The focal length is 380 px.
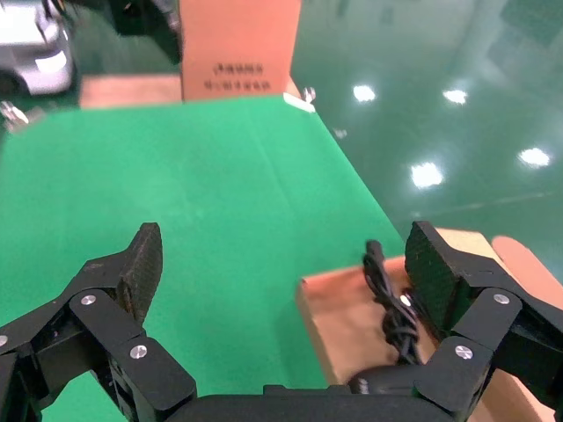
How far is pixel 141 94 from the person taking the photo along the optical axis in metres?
1.83

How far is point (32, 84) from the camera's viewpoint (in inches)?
70.94

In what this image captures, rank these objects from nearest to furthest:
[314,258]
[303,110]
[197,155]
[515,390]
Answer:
1. [515,390]
2. [314,258]
3. [197,155]
4. [303,110]

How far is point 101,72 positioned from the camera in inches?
76.75

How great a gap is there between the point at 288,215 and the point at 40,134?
1.502ft

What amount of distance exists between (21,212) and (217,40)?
3.166 ft

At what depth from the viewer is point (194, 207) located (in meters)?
0.57

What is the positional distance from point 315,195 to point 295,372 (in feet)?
0.94

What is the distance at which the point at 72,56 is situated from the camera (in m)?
1.99

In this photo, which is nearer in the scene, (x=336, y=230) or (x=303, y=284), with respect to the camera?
(x=303, y=284)

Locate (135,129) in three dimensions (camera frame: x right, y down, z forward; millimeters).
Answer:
(-266, -148, 687)

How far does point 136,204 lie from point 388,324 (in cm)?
38.5

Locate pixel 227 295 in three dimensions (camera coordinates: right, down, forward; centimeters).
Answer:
(-6.8, 10.6, 47.5)

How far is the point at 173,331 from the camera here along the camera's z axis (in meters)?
0.43

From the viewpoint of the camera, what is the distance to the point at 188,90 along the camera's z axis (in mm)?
1390

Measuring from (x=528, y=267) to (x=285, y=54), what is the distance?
108.2 cm

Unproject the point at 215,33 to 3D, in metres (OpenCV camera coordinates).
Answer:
(-0.222, -0.589, 1.267)

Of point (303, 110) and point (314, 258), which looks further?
point (303, 110)

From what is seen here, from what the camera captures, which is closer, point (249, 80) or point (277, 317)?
point (277, 317)

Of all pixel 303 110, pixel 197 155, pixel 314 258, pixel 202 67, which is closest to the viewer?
pixel 314 258

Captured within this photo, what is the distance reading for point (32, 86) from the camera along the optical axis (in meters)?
1.81

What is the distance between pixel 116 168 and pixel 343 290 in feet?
1.32

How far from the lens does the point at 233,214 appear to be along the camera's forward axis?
57.1 centimetres
